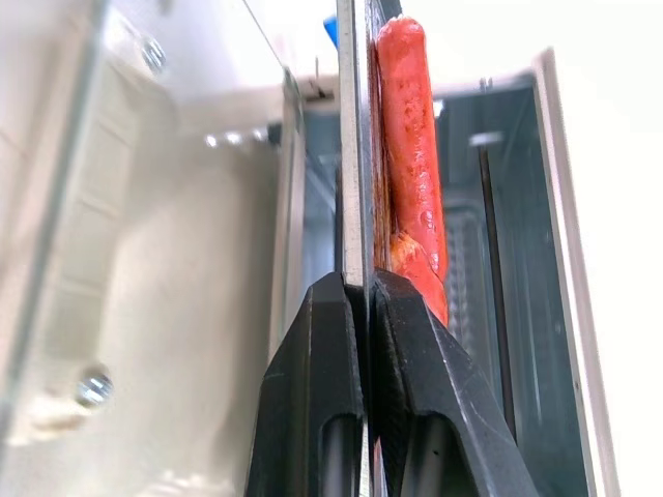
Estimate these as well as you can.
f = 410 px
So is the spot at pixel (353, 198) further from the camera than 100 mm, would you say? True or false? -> false
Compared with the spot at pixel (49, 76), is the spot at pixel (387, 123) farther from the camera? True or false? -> false
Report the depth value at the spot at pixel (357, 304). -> 78 mm
